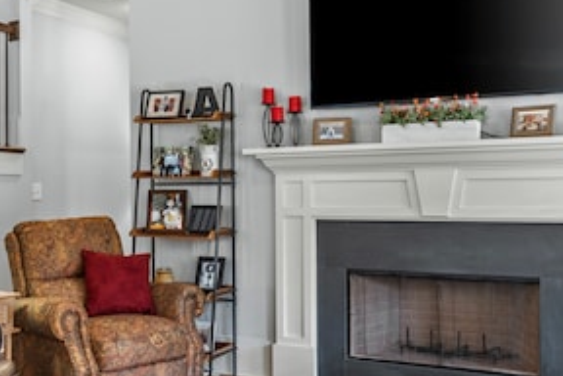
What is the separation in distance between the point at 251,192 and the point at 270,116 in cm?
51

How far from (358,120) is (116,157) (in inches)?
110

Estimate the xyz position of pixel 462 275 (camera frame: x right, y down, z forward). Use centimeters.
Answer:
(96, 47, 404)

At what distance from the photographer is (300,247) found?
4.39 meters

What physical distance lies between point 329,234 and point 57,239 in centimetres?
155

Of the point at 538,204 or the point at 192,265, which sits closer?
the point at 538,204

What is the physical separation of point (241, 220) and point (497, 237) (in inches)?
59.8

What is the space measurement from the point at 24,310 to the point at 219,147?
155 centimetres

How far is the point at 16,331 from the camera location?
3.80 meters

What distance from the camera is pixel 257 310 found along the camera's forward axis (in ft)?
15.0

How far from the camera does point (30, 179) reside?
5328 millimetres

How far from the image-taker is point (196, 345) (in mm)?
3916

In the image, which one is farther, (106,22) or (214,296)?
(106,22)

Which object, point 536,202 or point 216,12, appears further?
point 216,12

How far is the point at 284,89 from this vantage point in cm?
452

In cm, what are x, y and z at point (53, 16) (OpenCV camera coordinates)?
(-178, -133, 569)

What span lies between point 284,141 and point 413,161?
824 mm

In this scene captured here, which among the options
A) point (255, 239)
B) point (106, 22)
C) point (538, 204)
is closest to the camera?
point (538, 204)

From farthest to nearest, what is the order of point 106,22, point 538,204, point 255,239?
1. point 106,22
2. point 255,239
3. point 538,204

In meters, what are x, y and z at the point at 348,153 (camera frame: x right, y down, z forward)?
(0.36, -0.19, 4.11)

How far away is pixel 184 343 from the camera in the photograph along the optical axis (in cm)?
383

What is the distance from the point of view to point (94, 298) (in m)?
3.99

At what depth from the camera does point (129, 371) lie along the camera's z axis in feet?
11.7
